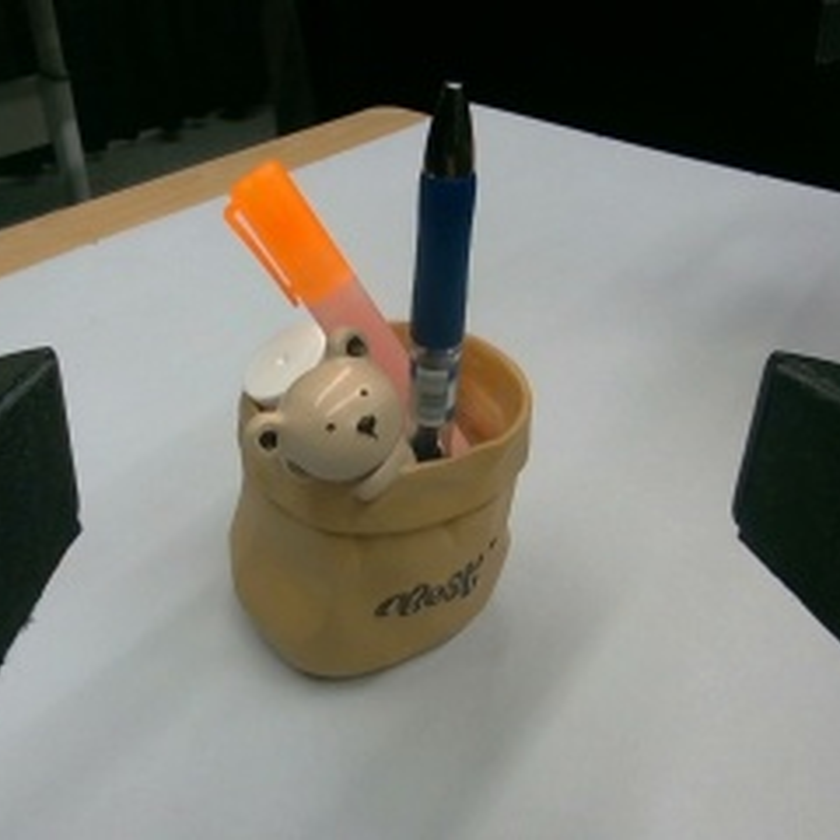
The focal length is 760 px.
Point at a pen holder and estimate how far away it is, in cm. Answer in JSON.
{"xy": [362, 575], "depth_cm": 19.4}
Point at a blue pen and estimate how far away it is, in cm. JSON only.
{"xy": [449, 183], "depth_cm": 14.4}
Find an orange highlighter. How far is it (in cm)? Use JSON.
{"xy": [274, 222], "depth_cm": 19.0}
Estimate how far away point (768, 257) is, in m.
0.449
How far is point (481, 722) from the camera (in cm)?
21.3
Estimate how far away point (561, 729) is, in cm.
21.2
